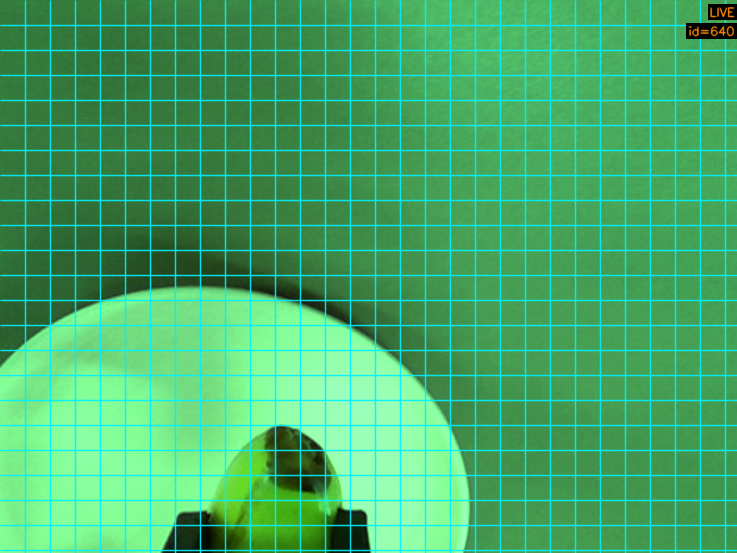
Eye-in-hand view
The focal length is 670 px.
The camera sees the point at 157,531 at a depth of 27.1 centimetres.
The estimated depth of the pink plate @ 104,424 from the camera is 25.2 centimetres.
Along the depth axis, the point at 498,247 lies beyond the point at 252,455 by 9.9 centimetres.
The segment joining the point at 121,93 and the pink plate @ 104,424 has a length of 12.6 centimetres.
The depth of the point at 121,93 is 21.9 centimetres.
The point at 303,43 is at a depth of 21.8 centimetres.
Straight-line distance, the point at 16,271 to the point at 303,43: 13.3 centimetres.
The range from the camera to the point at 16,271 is 23.7 centimetres.
